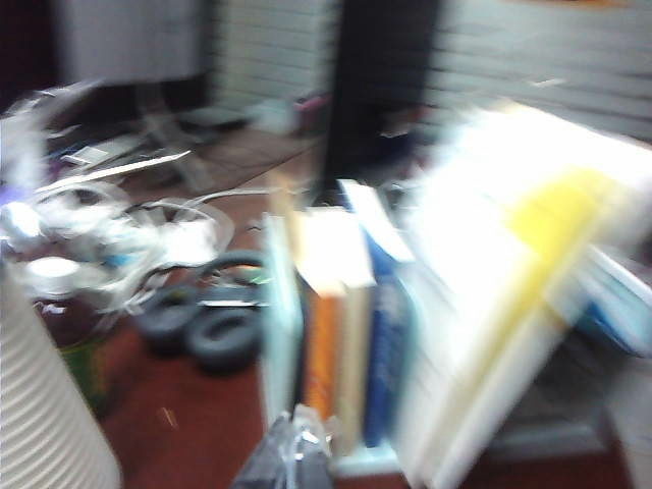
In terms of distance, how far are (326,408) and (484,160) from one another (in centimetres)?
25.4

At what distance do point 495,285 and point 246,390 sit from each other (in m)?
0.321

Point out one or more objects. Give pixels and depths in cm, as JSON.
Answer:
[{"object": "blue book", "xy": [386, 346], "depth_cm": 40.7}]

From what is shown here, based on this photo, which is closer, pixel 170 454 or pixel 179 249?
pixel 170 454

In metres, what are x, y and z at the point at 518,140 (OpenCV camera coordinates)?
(0.150, -0.087, 0.380)

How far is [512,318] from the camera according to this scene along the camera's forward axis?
1.147ft

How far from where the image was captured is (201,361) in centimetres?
53.4

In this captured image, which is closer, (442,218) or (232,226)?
(442,218)

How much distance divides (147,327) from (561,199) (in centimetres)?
46.4

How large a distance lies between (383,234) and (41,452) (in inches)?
11.38

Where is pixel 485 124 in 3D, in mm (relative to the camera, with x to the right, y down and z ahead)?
(136, -109, 419)

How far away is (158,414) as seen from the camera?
49.3 cm

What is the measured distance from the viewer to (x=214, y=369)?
1.804ft

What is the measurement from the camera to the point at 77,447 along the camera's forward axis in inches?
13.66

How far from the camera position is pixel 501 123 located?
0.404 meters

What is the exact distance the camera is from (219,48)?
1220mm

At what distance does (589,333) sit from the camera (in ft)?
1.423
